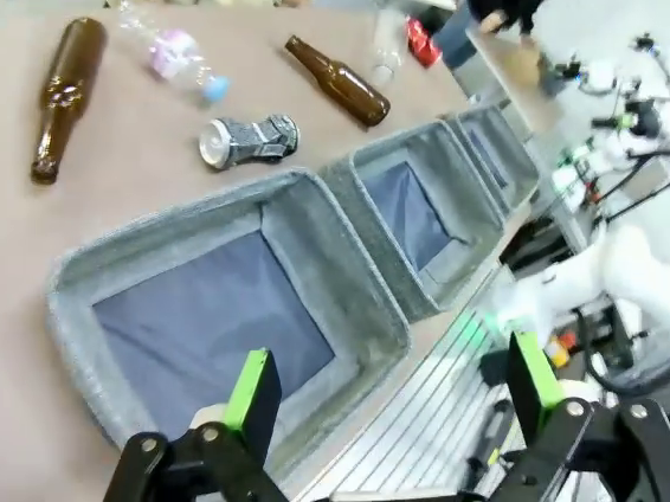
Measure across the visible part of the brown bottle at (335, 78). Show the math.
Real size ≈ 5.3 cm
Opposite edges: (324, 93), (346, 66)
Size in pixels = √((346 - 324)² + (93 - 66)²) = 35 px
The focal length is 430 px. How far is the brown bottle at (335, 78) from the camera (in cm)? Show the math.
Distance from the camera = focal length × real size / size in pixels = 430 × 5.3 / 35 = 65.1 cm
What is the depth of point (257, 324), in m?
0.408
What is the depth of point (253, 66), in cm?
56.4
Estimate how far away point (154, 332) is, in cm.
33.6
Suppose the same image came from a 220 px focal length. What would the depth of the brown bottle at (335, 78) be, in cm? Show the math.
Distance from the camera = focal length × real size / size in pixels = 220 × 5.3 / 35 = 33.3 cm
